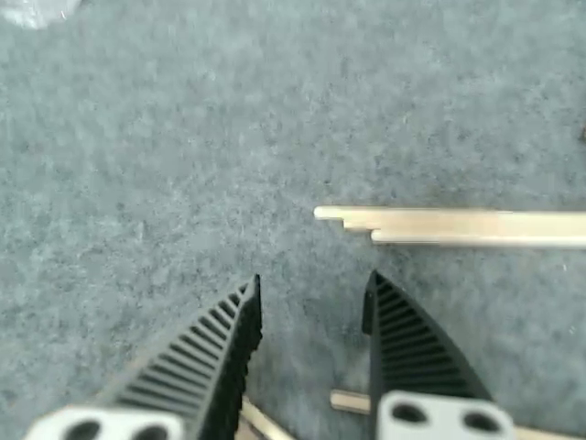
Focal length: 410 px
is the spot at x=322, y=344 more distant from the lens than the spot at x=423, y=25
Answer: Nope
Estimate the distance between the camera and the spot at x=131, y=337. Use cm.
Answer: Approx. 18.0 cm
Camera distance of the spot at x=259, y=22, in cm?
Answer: Approx. 25.4 cm
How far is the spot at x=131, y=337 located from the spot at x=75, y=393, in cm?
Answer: Approx. 3.0 cm
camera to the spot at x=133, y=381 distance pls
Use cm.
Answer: Approx. 8.7 cm
